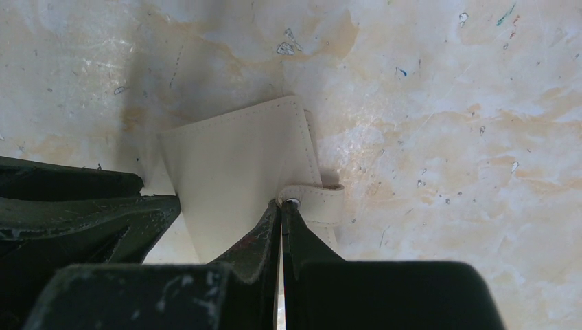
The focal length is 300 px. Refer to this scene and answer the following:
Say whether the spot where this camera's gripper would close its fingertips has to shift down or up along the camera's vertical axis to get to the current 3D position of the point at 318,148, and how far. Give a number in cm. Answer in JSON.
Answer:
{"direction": "up", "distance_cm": 3.0}

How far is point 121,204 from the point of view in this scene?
115 millimetres

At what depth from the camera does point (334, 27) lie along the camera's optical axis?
0.457 ft

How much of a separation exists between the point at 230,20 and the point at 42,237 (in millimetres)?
113

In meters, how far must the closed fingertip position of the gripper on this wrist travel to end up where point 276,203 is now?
0.006

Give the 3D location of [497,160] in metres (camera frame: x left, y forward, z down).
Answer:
(-0.113, 0.161, -0.003)

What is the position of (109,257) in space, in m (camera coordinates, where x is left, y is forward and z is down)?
(0.070, 0.113, 0.035)

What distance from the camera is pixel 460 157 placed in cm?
16.1

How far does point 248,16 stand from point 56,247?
0.12 metres

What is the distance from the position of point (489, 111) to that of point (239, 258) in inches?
5.80

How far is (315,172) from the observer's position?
0.16 m

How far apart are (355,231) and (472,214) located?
0.07 metres

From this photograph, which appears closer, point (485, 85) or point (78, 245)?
point (78, 245)

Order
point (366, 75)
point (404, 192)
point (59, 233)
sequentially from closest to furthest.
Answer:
point (59, 233), point (366, 75), point (404, 192)

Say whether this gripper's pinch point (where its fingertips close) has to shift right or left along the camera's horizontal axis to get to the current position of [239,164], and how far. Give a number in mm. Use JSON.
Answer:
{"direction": "left", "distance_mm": 24}

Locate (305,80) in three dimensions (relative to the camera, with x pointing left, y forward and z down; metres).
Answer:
(-0.007, 0.147, -0.043)

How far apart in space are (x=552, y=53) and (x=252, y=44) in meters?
0.15

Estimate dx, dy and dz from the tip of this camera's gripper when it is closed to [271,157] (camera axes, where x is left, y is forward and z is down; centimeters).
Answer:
(0.7, 1.3, -2.5)

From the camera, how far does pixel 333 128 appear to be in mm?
155

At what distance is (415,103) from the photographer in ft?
0.50

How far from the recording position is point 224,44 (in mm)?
142

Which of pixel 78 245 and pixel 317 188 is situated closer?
pixel 78 245

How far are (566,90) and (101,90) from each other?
9.29 inches

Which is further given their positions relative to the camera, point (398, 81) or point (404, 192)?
point (404, 192)

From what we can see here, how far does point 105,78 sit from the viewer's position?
14.7 centimetres

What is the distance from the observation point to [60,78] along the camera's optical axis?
0.15 metres

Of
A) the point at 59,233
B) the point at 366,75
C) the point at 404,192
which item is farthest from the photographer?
the point at 404,192
